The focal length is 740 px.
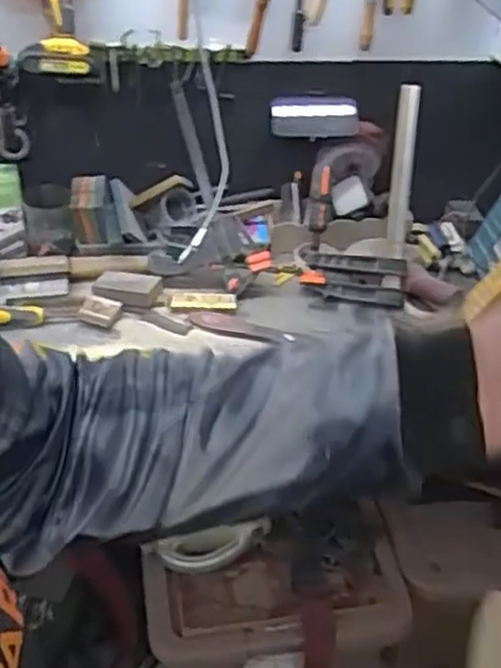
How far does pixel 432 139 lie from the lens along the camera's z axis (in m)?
1.394

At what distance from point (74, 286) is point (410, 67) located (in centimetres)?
70.6

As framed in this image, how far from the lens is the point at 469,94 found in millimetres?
1342

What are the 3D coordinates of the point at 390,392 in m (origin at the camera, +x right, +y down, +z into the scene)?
(0.070, 0.029, 0.376)

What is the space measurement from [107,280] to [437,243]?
61.5cm

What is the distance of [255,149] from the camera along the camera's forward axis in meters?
1.324

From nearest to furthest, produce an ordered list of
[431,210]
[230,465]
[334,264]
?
[230,465] → [334,264] → [431,210]

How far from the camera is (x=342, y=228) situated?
139.4 centimetres

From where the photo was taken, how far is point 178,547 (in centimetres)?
128.7

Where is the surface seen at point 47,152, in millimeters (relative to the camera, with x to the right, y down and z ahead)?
(-360, -322, 1280)

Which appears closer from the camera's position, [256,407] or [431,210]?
[256,407]

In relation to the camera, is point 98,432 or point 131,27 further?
point 131,27

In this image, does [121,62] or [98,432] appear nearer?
[98,432]

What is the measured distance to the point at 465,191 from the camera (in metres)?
1.448

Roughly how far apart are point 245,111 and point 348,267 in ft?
1.078

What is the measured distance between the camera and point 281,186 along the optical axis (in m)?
1.374

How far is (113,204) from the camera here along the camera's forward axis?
125.8cm

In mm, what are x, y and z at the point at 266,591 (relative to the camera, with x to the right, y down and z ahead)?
(26, 431, 1251)

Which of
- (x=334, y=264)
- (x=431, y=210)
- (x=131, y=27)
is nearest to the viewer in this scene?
(x=131, y=27)

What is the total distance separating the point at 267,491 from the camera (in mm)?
391

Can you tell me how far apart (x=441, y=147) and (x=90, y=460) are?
117.8 centimetres

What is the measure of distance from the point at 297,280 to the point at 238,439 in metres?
0.918

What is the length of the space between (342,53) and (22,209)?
2.021ft
